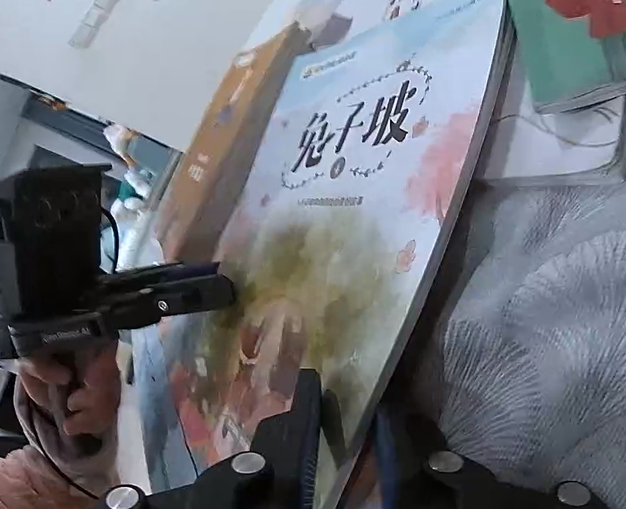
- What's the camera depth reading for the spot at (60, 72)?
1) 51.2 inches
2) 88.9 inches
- 1)
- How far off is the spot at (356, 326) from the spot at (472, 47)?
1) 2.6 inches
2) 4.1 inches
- 2)
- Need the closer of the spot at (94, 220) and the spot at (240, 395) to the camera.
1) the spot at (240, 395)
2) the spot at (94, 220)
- 1)
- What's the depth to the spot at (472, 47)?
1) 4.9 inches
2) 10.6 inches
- 1)
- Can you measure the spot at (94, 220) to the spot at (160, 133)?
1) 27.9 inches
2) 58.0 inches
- 2)
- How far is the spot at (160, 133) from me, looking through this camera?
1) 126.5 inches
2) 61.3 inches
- 2)
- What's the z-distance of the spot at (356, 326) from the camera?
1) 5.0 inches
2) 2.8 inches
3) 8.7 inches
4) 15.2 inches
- 1)
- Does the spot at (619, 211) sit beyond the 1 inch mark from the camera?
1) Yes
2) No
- 1)
